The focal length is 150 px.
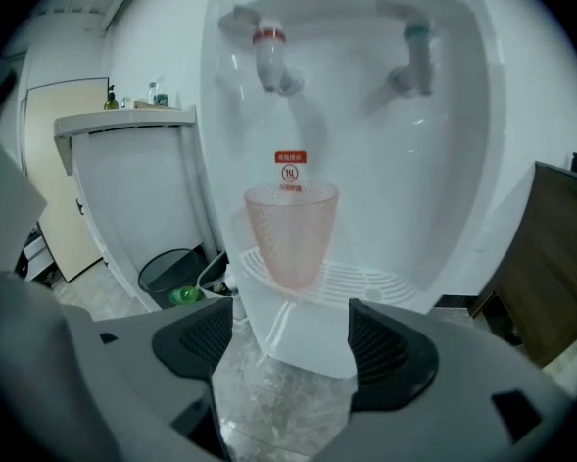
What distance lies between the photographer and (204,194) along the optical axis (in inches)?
24.06

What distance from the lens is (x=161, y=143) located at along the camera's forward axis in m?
0.405

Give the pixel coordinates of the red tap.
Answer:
[270,59]

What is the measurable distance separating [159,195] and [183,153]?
0.649 feet

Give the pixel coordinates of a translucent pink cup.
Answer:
(291, 231)

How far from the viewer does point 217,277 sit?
0.524 m

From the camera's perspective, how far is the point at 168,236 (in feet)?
1.695

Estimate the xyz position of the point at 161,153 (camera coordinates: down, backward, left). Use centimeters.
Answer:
(-29.1, -41.9, 48.7)

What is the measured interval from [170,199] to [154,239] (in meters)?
0.174

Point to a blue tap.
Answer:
(415, 49)

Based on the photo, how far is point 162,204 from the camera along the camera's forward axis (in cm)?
47.3

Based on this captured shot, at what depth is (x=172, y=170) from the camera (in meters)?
0.482

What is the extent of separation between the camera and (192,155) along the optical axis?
1.691ft

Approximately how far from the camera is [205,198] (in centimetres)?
62.0

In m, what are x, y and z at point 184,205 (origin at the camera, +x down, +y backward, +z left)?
(-0.110, -0.569, 0.457)
